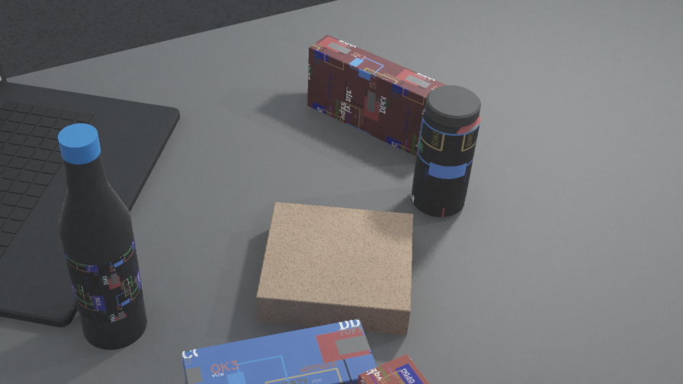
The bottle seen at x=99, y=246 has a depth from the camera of 0.73 metres.
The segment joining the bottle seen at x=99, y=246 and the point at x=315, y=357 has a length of 0.20 metres.
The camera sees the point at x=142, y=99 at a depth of 1.11 metres.
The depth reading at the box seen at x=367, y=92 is 1.04 metres.
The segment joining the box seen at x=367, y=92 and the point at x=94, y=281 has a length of 0.42 metres.
